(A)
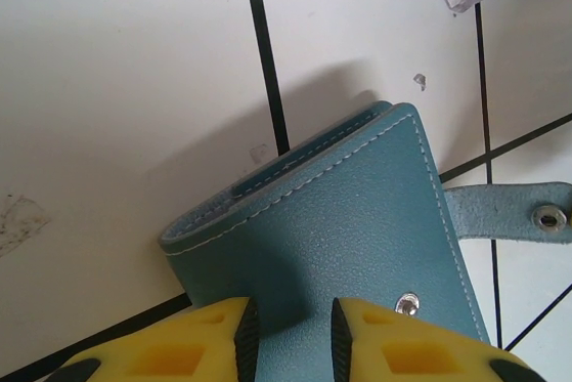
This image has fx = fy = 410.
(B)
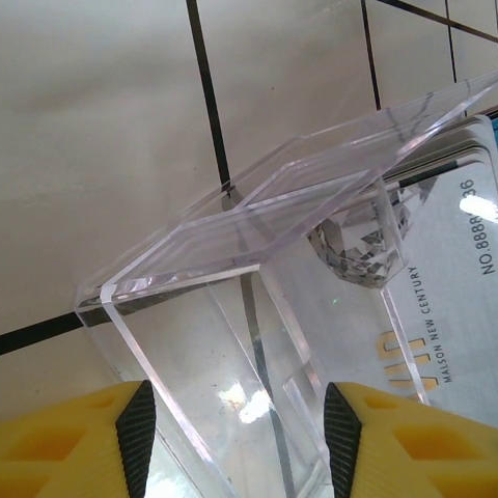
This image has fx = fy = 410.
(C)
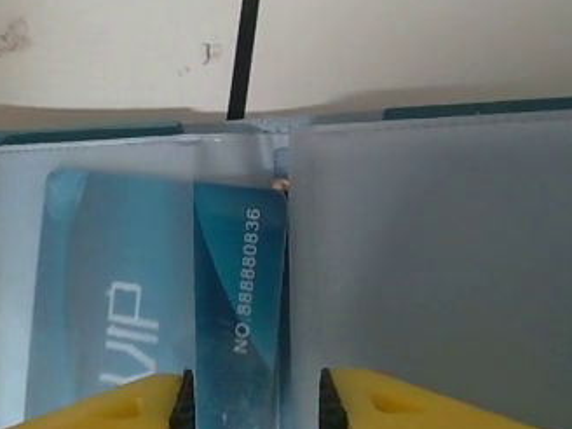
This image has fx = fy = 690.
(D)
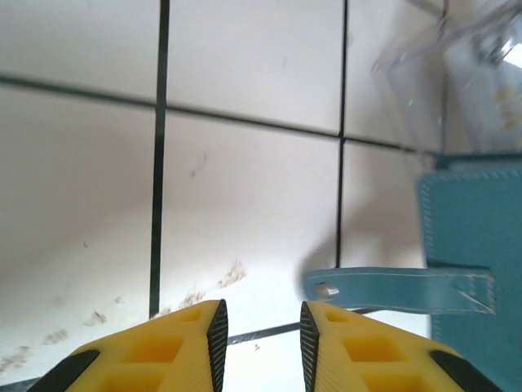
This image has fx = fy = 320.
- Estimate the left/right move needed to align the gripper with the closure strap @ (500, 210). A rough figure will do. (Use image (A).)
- 68 mm to the right
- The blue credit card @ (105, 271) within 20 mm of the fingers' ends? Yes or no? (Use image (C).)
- no
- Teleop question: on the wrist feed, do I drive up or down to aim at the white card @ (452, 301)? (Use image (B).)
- up
